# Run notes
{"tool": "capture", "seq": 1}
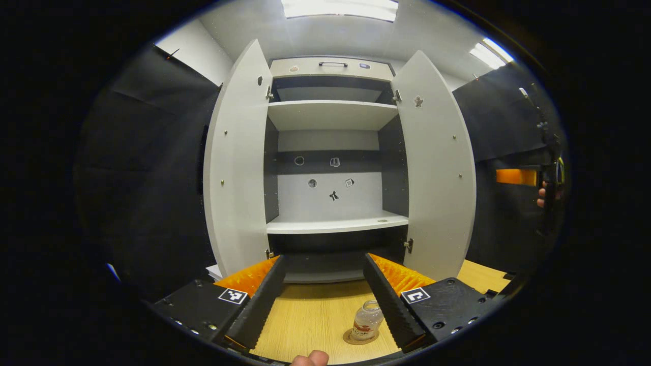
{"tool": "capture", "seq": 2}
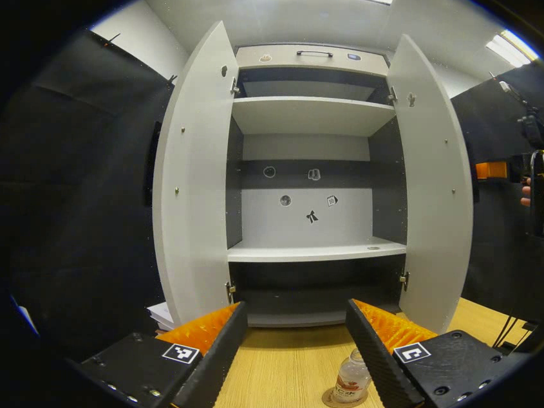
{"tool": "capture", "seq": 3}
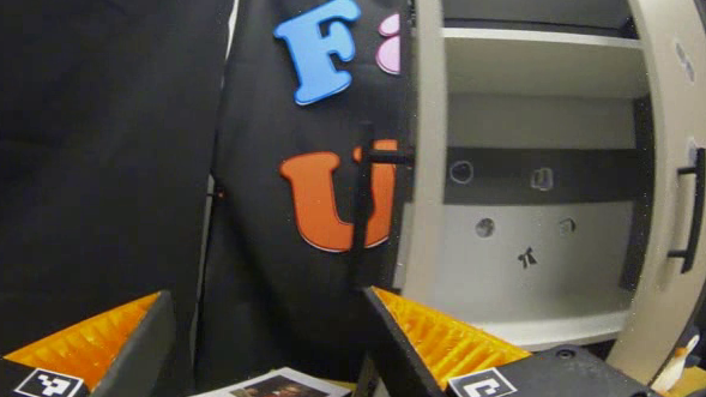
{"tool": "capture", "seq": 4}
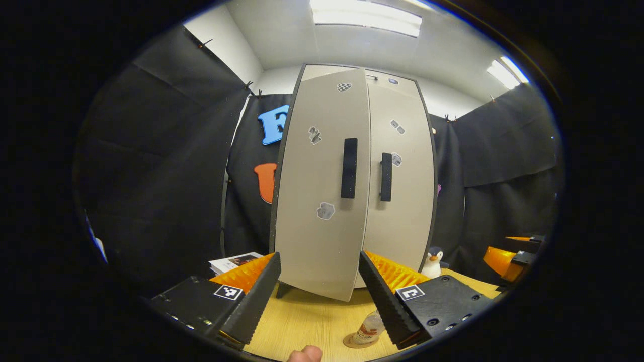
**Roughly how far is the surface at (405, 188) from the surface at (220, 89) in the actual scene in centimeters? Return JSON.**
{"value_cm": 114.4}

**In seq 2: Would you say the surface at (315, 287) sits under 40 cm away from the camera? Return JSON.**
{"value": false}

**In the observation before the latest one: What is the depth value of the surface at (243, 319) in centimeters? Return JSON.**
{"value_cm": 94.6}

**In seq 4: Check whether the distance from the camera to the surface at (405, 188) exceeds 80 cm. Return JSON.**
{"value": false}

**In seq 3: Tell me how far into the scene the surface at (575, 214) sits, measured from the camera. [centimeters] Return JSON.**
{"value_cm": 66.2}

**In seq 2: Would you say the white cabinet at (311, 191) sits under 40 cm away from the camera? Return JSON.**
{"value": false}

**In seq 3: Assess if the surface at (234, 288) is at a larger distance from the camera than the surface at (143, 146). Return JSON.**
{"value": true}

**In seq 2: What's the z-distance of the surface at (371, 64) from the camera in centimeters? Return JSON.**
{"value_cm": 45.6}

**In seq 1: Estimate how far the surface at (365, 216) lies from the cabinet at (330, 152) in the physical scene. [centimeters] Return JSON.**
{"value_cm": 35.2}

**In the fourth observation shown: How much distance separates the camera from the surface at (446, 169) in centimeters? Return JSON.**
{"value_cm": 88.4}

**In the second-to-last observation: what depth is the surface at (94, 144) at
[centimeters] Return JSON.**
{"value_cm": 60.6}

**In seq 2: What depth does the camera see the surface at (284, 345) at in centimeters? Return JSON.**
{"value_cm": 46.0}

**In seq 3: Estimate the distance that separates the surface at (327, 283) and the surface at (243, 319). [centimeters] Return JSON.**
{"value_cm": 25.6}

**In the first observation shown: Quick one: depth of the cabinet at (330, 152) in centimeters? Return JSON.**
{"value_cm": 72.1}

